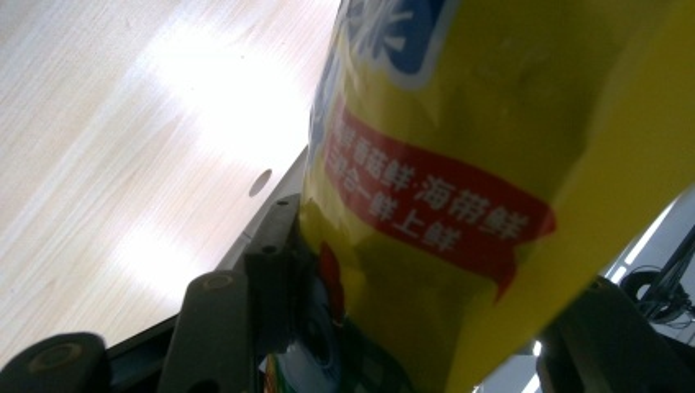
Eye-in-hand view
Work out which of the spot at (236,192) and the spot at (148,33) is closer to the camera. The spot at (148,33).
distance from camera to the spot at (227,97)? 31 cm.
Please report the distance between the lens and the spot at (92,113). 20 cm.
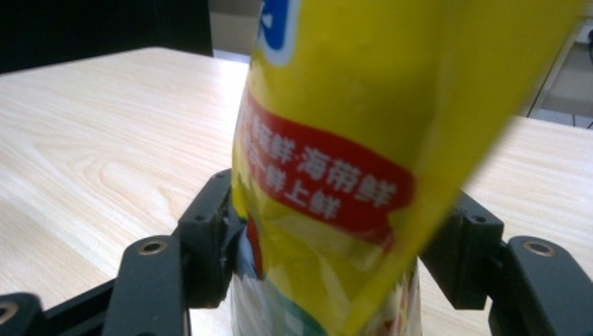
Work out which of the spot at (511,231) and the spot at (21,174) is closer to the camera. The spot at (511,231).
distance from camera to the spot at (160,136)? 31 cm.
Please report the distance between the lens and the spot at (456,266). 7 cm.
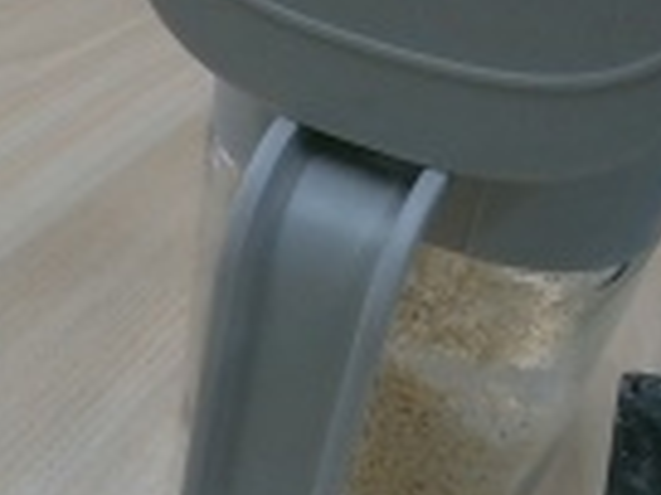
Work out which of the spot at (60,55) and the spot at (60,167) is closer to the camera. The spot at (60,167).
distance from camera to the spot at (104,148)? 28 cm.
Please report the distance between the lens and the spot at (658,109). 12 cm.
